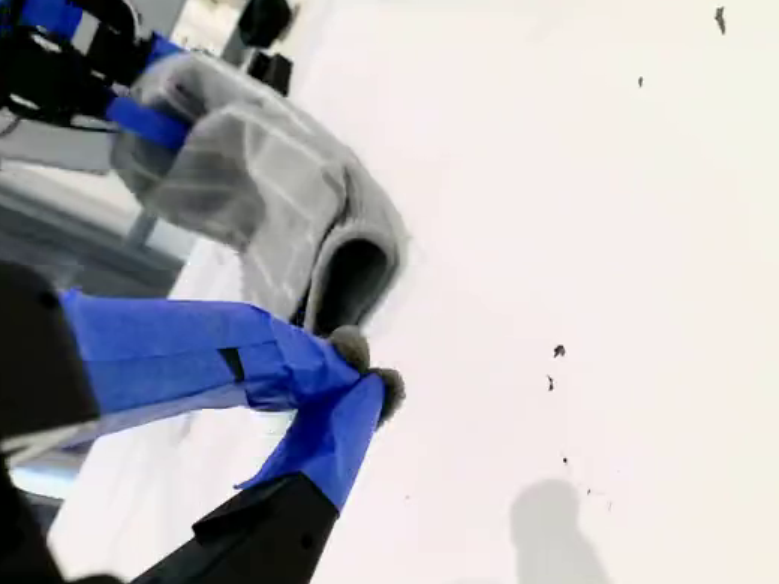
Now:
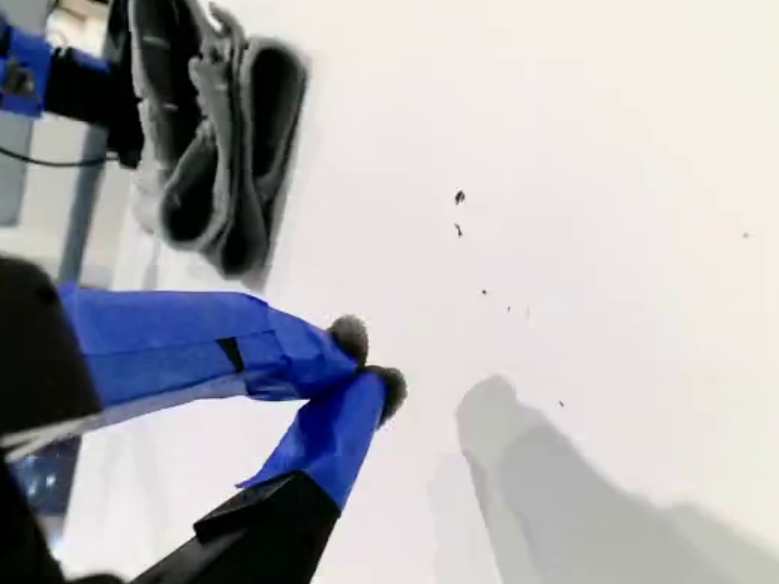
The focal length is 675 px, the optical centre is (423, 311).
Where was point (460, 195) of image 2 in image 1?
[560, 349]
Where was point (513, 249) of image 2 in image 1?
[606, 430]
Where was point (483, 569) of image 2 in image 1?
out of view
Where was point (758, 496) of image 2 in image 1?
out of view
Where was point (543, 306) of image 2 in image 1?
[626, 505]
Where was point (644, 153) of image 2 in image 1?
[773, 395]
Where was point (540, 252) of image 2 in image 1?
[635, 447]
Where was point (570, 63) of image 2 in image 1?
[709, 267]
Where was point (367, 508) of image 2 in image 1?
out of view
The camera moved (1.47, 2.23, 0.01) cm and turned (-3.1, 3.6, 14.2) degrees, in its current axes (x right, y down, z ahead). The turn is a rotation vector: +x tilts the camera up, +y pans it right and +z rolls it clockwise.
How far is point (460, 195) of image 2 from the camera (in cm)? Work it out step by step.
Same point in image 1: (560, 349)
Lens distortion: small
Without the rotation = (560, 349) rotated by (3.1, -3.6, -14.2) degrees = (517, 283)
Disparity in y = 283 - 195 = 88 px
Pixels from centre = 283 - 311 = -28 px
Depth = (focal length × move down - pixels from centre × move ahead) / disparity = (675 × 2.23 - (-28) × 0.01) / 88 = (1505.25 - (-0.28)) / 88 = 1505.53 / 88 = 17.1 cm
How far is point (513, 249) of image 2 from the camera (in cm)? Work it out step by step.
Same point in image 1: (606, 430)
Lens distortion: small
Without the rotation = (606, 430) rotated by (3.1, -3.6, -14.2) degrees = (579, 349)
Disparity in y = 349 - 249 = 100 px
Pixels from centre = 349 - 311 = 38 px
Depth = (focal length × move down - pixels from centre × move ahead) / disparity = (675 × 2.23 - 38 × 0.01) / 100 = (1505.25 - 0.38) / 100 = 1504.87 / 100 = 15.0 cm
